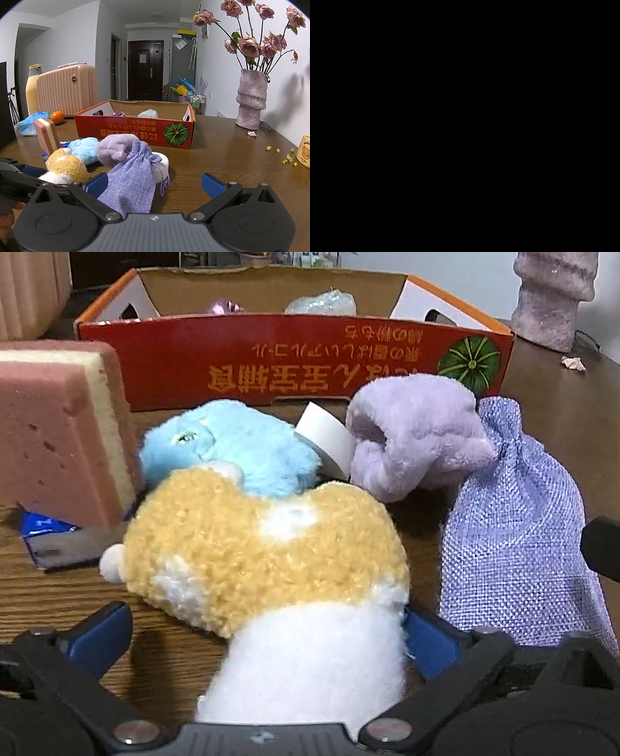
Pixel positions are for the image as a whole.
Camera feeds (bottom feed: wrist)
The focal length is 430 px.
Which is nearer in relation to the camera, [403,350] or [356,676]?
[356,676]

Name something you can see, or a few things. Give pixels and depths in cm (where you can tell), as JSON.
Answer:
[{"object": "red cardboard box", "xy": [296, 368], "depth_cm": 29.0}, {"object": "light blue plush", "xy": [232, 449]}, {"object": "lilac drawstring bag", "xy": [521, 541], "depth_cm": 16.1}, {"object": "purple plush", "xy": [417, 431], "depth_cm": 17.4}, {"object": "pink-and-cream sponge", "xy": [35, 425], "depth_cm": 12.8}, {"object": "yellow-and-white plush toy", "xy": [267, 559], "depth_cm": 12.1}]

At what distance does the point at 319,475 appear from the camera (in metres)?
0.23

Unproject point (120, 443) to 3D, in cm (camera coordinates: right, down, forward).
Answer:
(-7.0, -2.2, 14.9)

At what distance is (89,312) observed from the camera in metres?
0.26

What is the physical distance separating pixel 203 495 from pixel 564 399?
16.71 inches

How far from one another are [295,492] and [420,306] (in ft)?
1.16

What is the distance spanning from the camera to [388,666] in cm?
10.8

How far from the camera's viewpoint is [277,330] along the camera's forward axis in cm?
26.8

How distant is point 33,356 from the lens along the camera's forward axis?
0.12m

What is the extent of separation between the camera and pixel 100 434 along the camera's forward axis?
0.14 metres

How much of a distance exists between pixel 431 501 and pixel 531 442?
0.07 metres

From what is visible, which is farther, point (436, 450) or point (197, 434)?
point (197, 434)

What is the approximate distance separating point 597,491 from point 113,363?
12.56 inches

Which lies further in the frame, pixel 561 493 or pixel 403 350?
pixel 403 350

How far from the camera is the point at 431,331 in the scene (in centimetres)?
28.7

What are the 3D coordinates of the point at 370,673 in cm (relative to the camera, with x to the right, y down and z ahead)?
(1.6, 4.3, 10.4)

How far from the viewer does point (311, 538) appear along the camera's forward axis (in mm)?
125
